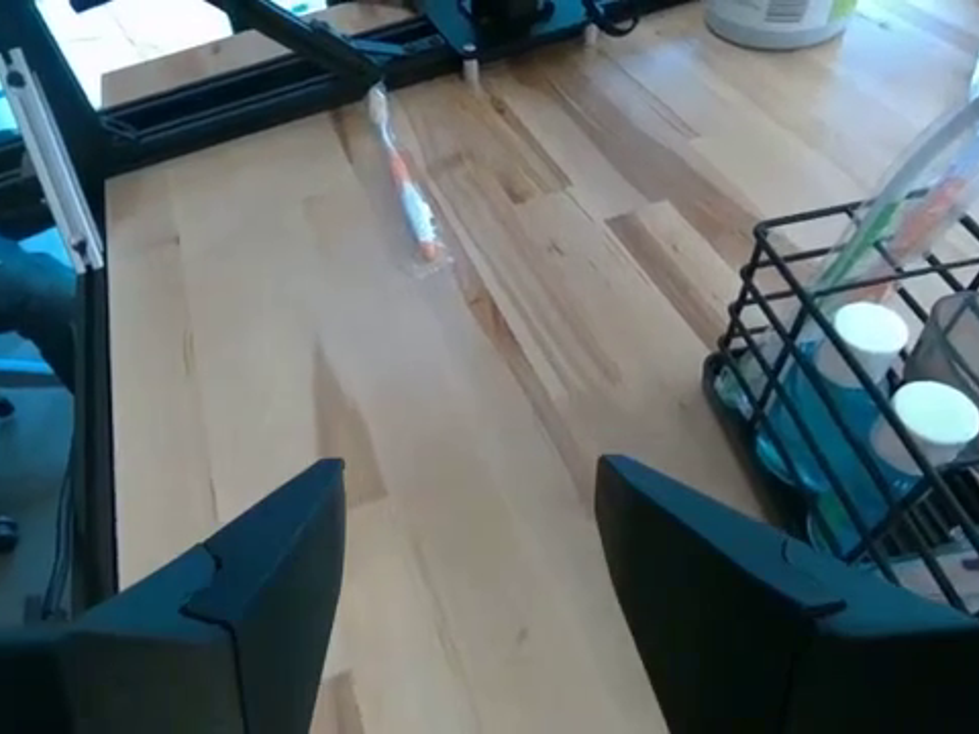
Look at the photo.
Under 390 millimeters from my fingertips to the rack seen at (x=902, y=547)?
yes
